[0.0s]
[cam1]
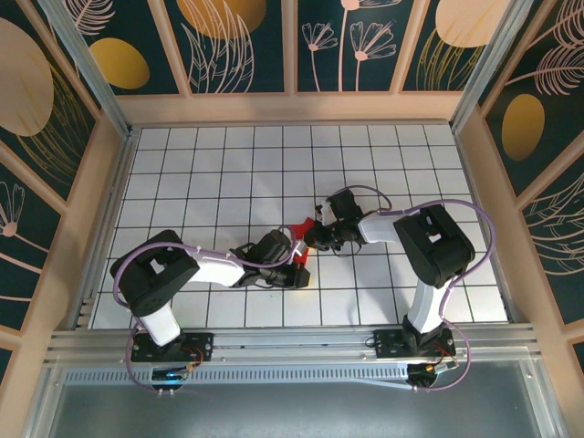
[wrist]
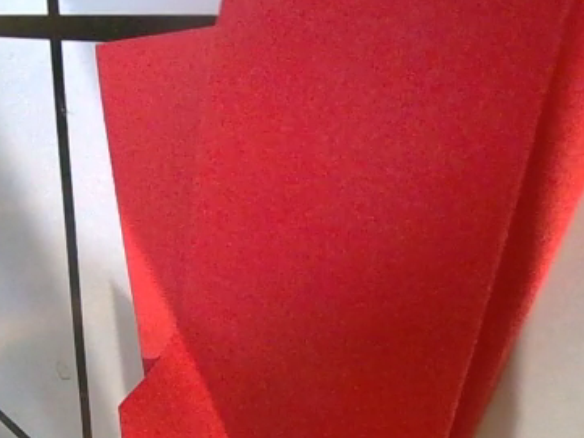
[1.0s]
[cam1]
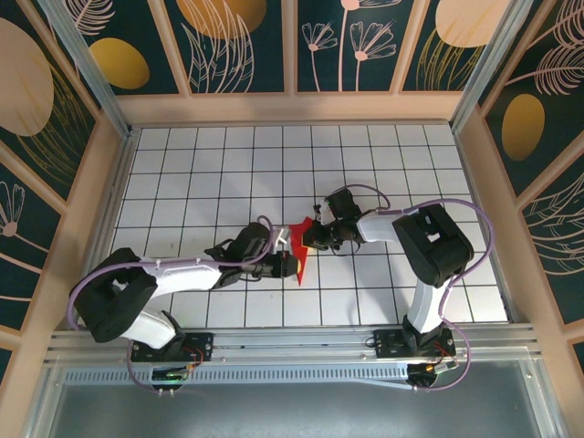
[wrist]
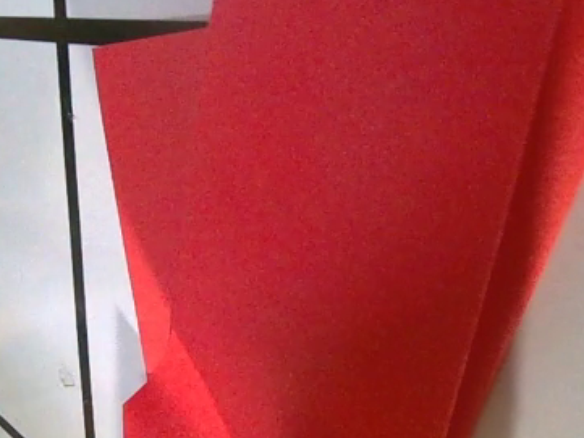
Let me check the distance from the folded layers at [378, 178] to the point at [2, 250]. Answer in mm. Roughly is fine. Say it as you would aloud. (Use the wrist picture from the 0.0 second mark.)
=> One hundred eight millimetres
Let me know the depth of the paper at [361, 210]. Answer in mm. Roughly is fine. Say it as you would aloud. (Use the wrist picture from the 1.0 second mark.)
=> Seventy millimetres
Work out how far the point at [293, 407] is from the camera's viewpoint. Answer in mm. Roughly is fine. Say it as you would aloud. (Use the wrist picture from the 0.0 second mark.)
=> Eighty-one millimetres
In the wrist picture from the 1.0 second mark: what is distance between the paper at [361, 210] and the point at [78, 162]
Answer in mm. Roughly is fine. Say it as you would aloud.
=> Sixty-two millimetres
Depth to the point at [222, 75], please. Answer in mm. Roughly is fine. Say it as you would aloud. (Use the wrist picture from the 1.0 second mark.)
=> Eighty-one millimetres
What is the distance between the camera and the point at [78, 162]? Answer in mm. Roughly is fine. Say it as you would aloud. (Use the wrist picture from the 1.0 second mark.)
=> One hundred twelve millimetres
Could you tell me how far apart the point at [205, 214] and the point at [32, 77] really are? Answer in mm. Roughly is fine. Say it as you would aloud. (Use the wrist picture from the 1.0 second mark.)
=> Fifty-three millimetres
